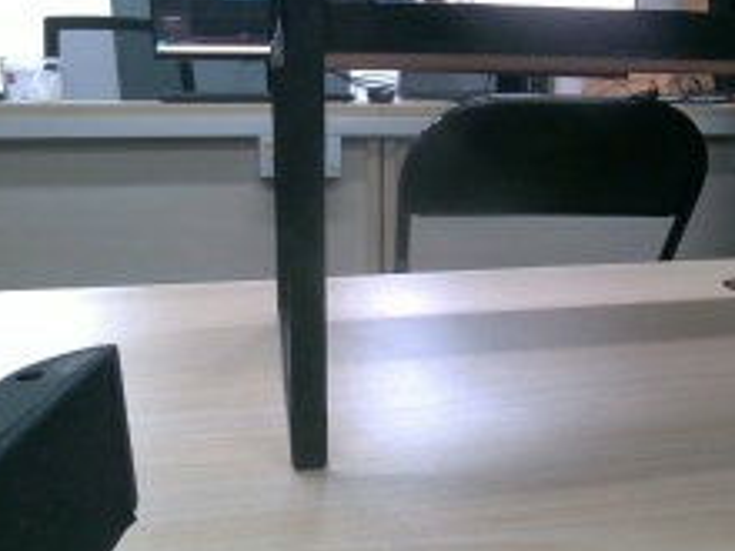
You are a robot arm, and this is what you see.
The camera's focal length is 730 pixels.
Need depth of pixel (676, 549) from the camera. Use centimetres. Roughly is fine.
20 cm
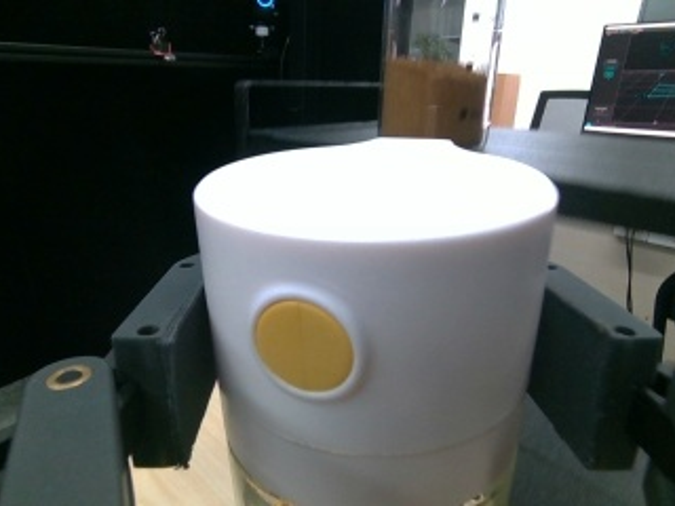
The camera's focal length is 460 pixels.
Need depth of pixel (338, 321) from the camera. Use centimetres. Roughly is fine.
6 cm
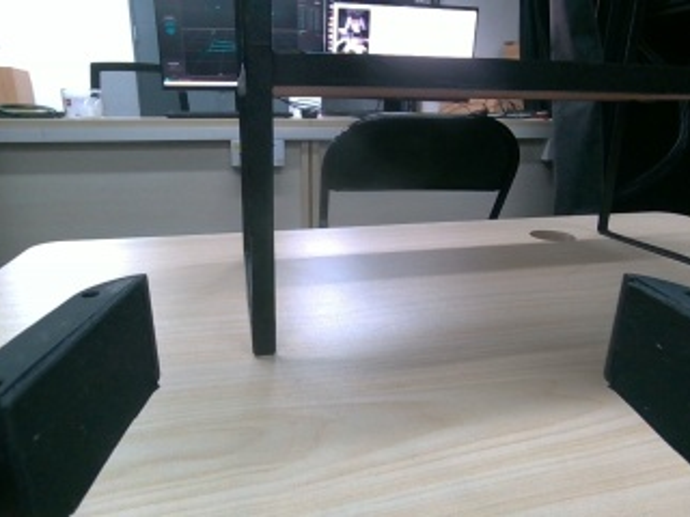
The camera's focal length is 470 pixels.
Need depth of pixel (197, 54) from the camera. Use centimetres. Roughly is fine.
172 cm
